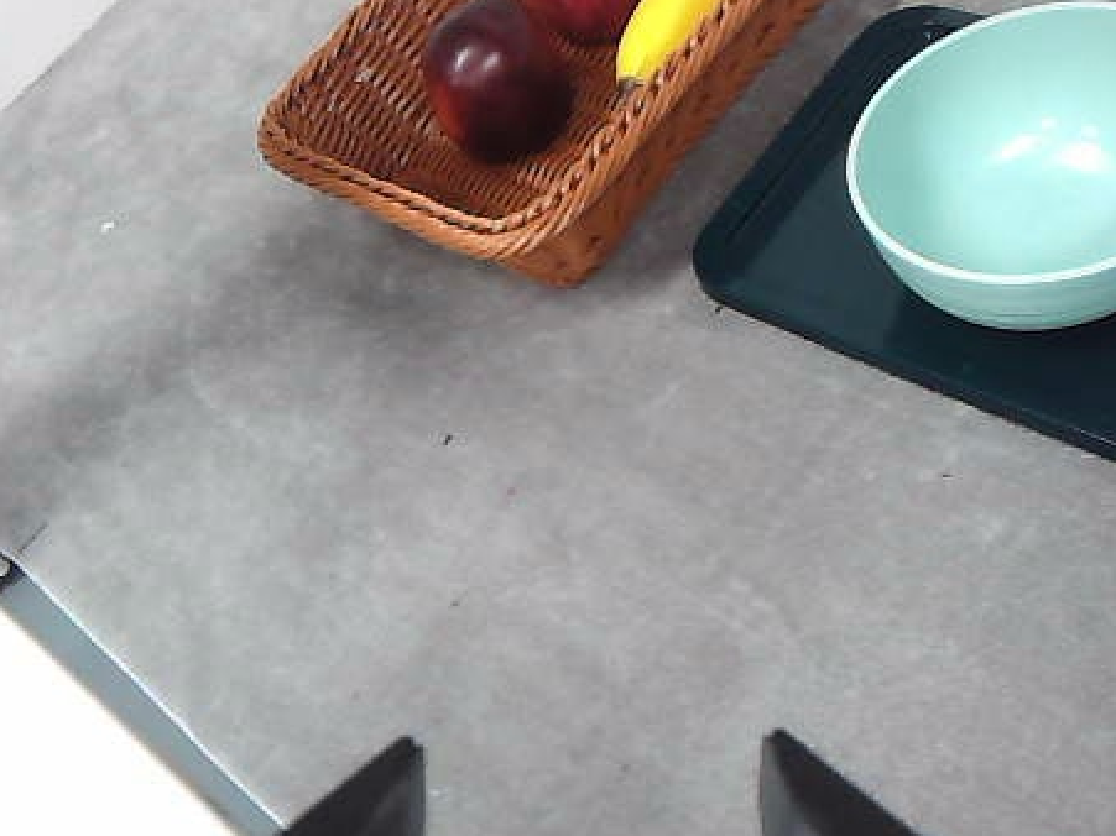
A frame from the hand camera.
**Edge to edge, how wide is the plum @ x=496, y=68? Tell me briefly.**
2.4in wide.

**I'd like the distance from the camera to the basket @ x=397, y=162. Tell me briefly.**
Maybe 21.4in.

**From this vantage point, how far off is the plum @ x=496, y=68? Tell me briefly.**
It's about 18.9in away.

